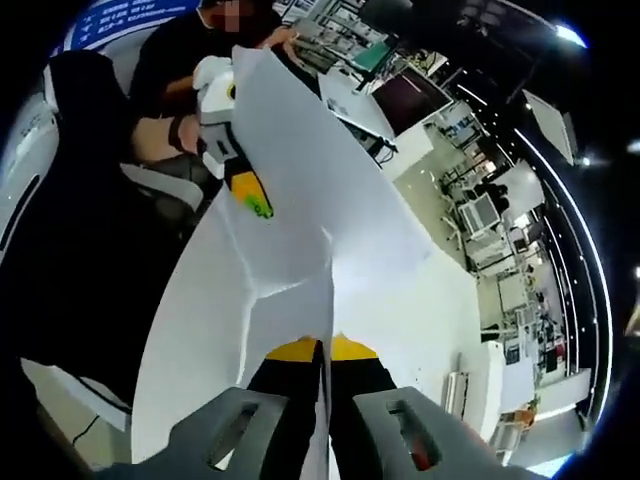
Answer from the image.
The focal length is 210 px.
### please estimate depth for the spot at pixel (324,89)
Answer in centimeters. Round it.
Close to 54 cm.

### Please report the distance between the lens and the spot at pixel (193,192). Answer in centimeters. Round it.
Looks like 42 cm.

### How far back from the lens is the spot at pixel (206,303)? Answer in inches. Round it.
It's roughly 11 in from the lens.

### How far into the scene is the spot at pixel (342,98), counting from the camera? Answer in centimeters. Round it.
I'd estimate 55 cm.

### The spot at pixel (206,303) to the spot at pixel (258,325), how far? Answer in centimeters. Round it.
9 cm

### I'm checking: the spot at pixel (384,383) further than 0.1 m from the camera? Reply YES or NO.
NO

